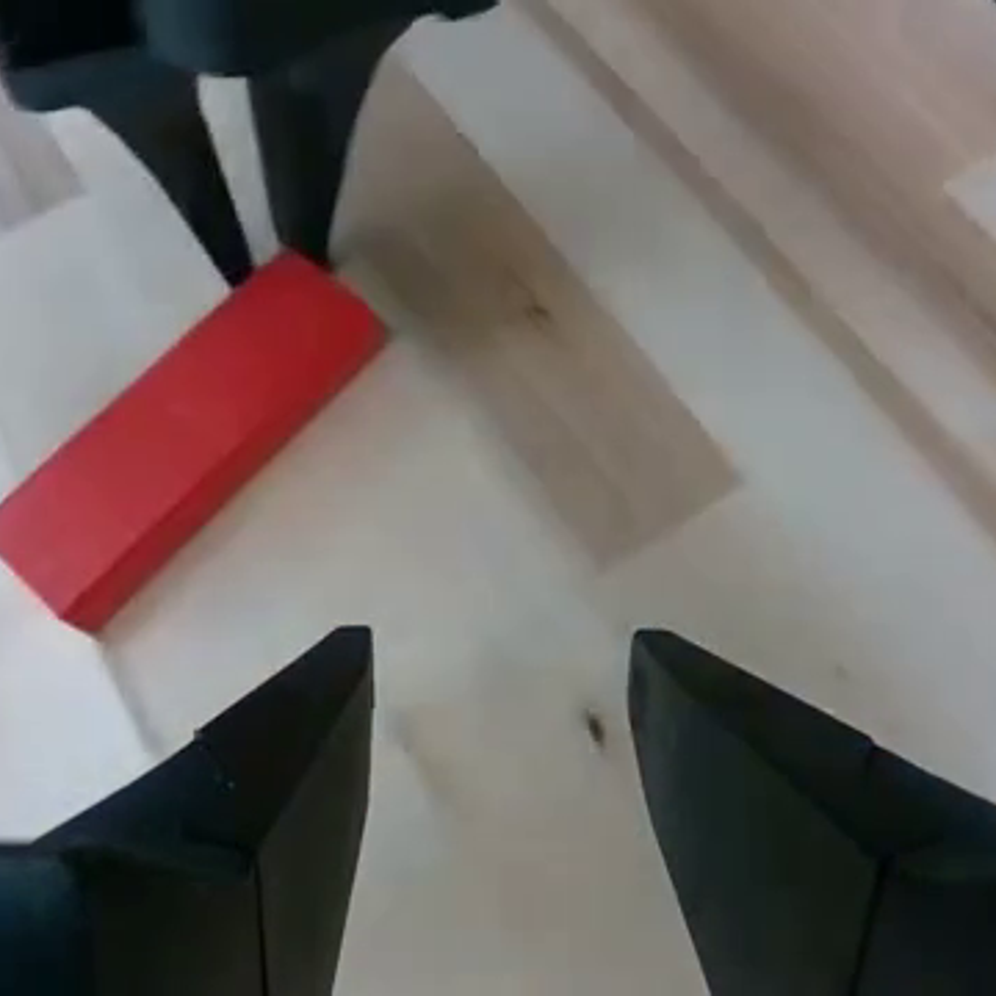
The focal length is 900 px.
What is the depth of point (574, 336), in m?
0.20
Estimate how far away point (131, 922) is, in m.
0.04
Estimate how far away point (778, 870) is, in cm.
6.9
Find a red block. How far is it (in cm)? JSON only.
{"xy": [150, 468], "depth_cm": 17.9}
